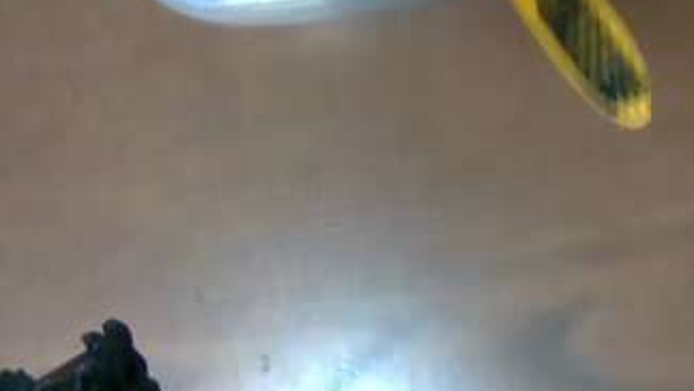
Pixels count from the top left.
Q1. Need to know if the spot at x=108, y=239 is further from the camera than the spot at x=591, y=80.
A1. Yep

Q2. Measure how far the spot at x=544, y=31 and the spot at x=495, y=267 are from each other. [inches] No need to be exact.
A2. 4 inches

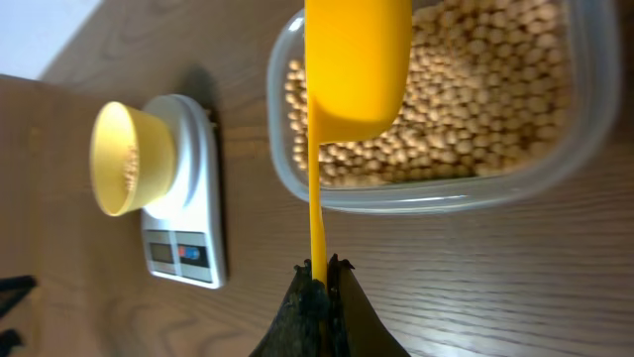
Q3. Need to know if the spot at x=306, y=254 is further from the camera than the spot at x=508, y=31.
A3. Yep

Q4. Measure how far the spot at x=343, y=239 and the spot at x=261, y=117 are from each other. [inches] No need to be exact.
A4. 6 inches

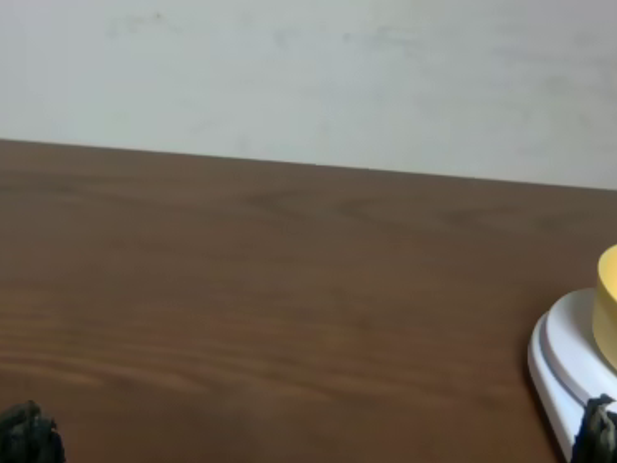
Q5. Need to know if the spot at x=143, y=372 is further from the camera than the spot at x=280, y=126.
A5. Nope

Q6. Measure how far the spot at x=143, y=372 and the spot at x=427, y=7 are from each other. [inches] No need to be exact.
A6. 17 inches

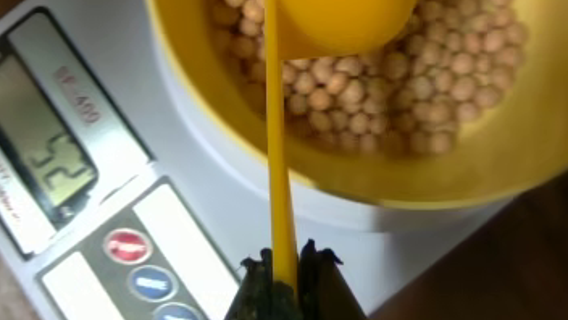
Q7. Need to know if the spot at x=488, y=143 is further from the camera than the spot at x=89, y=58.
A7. Nope

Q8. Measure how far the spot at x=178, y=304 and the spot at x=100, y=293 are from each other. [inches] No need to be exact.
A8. 1 inch

